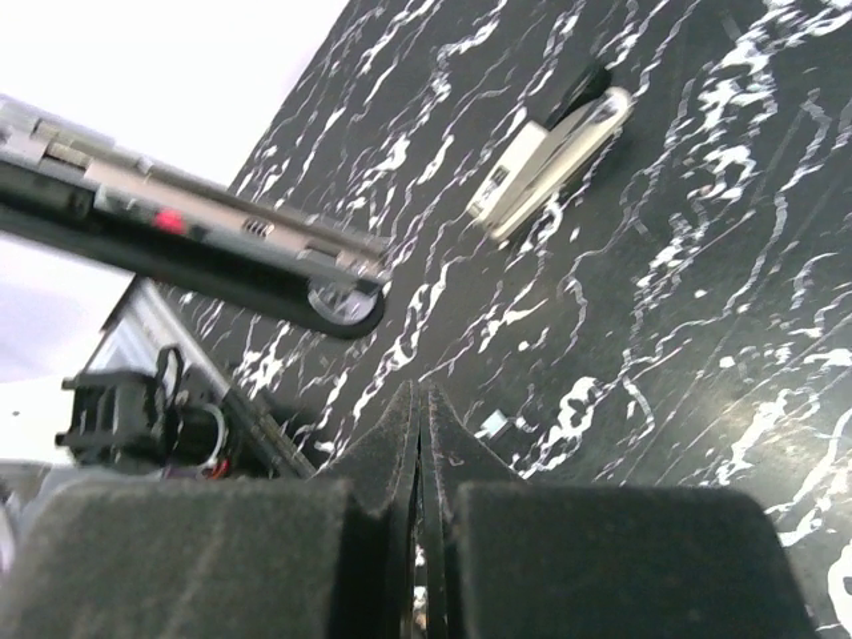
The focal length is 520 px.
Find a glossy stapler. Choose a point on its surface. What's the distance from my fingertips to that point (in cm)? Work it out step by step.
Where the fingertips would meet: at (421, 394), depth ≈ 14.9 cm
Glossy stapler: at (84, 196), depth ≈ 15.5 cm
Forward = object depth - fingertip depth = 15.5 - 14.9 = 0.6 cm
Right of the fingertips ≈ -10.1 cm
Down from the fingertips ≈ -5.8 cm
Straight-line distance = √(forward² + right² + down²) = √(0.6² + (-10.1)² + (-5.8)²) = 11.7 cm
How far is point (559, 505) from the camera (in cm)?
3.3
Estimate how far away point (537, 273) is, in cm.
41.2
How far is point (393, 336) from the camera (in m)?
0.47
